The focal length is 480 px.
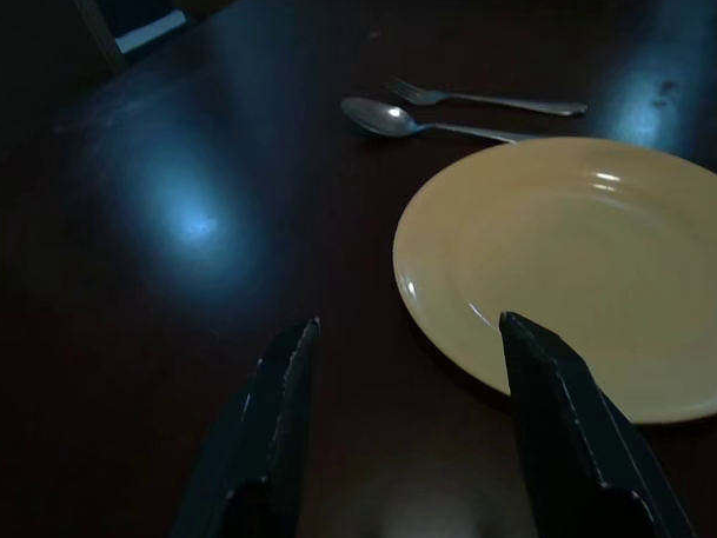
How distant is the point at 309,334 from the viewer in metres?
0.101

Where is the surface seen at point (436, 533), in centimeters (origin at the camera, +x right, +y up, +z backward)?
(3.1, -10.5, -18.9)

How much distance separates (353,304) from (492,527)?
0.128 m

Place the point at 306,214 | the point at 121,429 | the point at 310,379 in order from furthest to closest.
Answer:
1. the point at 306,214
2. the point at 121,429
3. the point at 310,379

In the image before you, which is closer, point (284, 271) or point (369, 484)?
point (369, 484)

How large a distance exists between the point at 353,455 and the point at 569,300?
13.4 centimetres

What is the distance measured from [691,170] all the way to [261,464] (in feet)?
1.012

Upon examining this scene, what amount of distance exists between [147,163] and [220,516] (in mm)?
397

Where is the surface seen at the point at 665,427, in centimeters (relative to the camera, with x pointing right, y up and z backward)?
(13.1, -6.8, -20.2)

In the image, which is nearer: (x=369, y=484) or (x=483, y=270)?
(x=369, y=484)

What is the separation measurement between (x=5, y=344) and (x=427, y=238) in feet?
0.861

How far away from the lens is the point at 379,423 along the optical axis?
22.1cm

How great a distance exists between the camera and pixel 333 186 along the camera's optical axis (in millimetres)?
342

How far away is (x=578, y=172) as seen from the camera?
0.302 m

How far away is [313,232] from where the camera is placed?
313 millimetres

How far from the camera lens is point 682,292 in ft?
0.792

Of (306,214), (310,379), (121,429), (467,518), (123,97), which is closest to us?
(310,379)

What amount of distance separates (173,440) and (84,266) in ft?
0.528

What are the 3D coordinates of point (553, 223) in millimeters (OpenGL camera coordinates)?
(116, 27, -284)

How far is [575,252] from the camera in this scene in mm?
268

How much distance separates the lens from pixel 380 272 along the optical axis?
0.926 ft

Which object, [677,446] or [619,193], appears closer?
[677,446]

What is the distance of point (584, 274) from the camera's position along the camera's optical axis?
258mm
